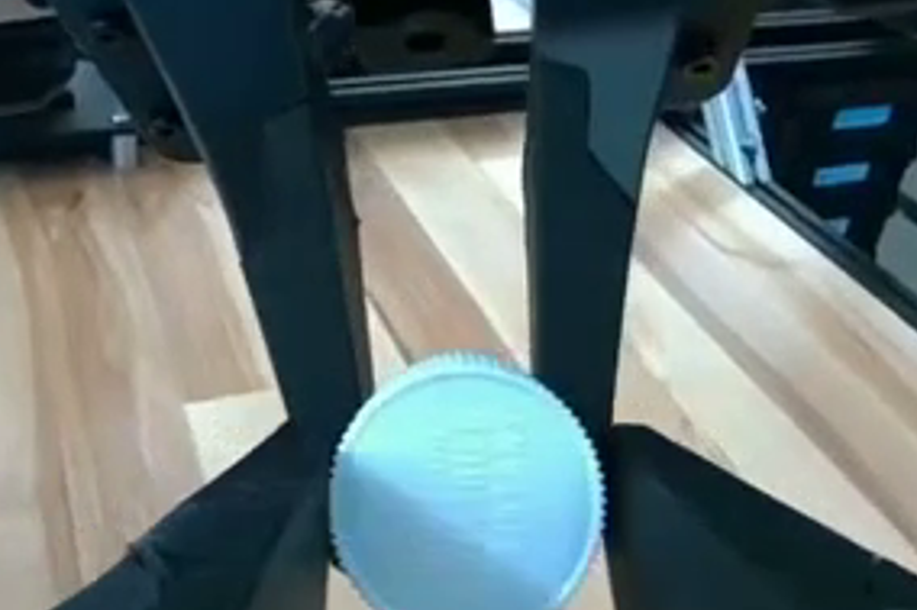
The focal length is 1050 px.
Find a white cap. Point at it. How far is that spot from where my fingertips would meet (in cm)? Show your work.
Where the fingertips would meet: at (484, 475), depth ≈ 11.0 cm
White cap: at (463, 476), depth ≈ 9.9 cm
Forward = object depth − fingertip depth = 9.9 − 11.0 = -1.1 cm
Right of the fingertips ≈ -0.3 cm
Down from the fingertips ≈ -0.2 cm
Total distance = √(forward² + right² + down²) = √((-1.1)² + (-0.3)² + (-0.2)²) = 1.2 cm
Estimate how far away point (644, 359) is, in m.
0.42
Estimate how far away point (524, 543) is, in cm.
9.8
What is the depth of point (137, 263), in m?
0.46
